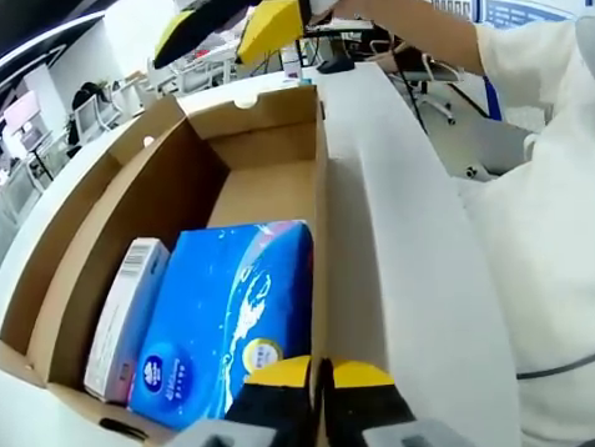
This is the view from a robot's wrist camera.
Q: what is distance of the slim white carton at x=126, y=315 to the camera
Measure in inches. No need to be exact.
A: Measured from the camera, the slim white carton at x=126, y=315 is 5 in away.
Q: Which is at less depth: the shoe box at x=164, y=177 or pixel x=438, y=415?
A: Weighing the shoe box at x=164, y=177 against pixel x=438, y=415 for camera distance, the nearer is pixel x=438, y=415.
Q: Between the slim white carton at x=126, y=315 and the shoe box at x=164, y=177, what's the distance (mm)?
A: From the slim white carton at x=126, y=315 to the shoe box at x=164, y=177 it is 137 mm.
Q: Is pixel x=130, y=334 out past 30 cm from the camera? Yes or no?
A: no
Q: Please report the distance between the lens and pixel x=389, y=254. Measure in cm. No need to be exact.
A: The camera is separated from pixel x=389, y=254 by 21 cm.
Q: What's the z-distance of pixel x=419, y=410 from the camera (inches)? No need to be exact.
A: In this image, the depth of pixel x=419, y=410 is roughly 5 in.
